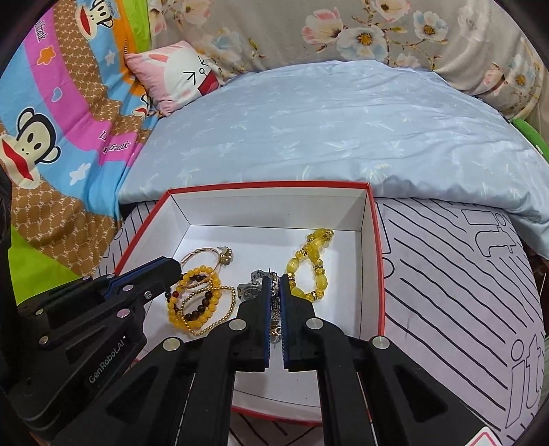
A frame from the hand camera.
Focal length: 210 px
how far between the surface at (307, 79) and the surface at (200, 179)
about 23.2 inches
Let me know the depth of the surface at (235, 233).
about 9.9 inches
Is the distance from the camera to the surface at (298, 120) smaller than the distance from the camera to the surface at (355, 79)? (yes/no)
yes
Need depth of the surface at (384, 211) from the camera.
about 8.9 inches
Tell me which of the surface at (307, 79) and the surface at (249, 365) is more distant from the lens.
the surface at (307, 79)
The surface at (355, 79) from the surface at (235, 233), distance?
about 26.5 inches
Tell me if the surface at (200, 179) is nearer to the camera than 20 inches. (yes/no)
yes
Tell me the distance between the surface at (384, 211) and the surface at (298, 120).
about 9.3 inches
